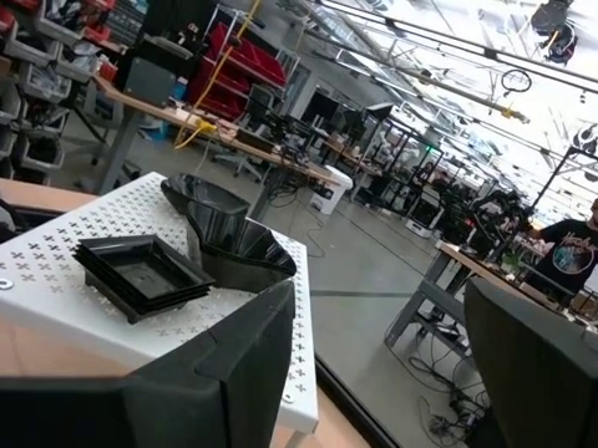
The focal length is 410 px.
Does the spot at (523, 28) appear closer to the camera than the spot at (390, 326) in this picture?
no
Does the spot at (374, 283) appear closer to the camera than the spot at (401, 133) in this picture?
yes
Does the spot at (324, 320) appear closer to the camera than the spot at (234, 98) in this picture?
yes
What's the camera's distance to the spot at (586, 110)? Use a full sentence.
The spot at (586, 110) lies at roughly 13.0 feet from the camera.
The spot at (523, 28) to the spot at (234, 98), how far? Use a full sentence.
A straight line from the spot at (523, 28) to the spot at (234, 98) would be 9.8 feet long.
